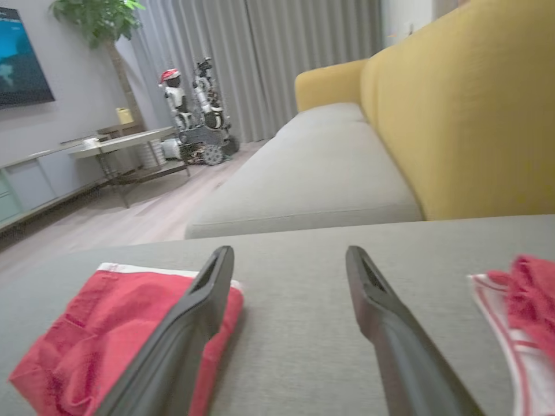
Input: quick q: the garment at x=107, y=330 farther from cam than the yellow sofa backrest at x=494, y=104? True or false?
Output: False.
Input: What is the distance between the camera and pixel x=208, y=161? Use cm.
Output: Depth: 295.7 cm.
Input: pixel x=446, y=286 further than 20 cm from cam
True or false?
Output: True.
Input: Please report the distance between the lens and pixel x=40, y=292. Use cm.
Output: That's 44.6 cm.
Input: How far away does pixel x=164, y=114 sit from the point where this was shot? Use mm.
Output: 3897 mm or so.
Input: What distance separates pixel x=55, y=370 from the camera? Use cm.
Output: Maybe 20.5 cm.
